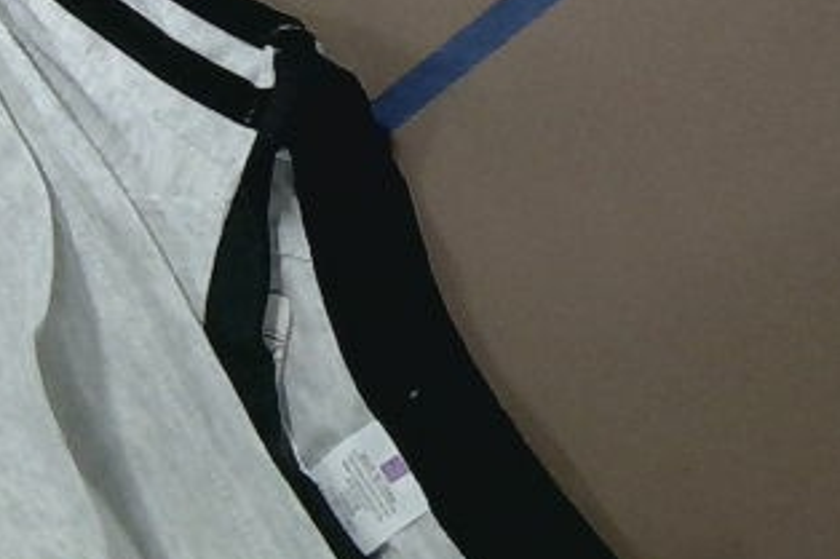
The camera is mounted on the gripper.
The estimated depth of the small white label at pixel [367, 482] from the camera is 302 mm.
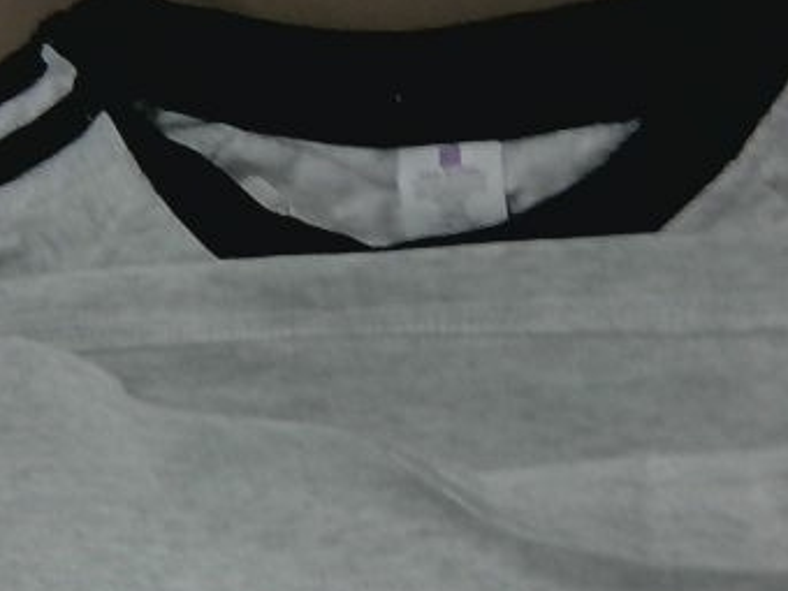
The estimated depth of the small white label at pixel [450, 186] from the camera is 265 mm.
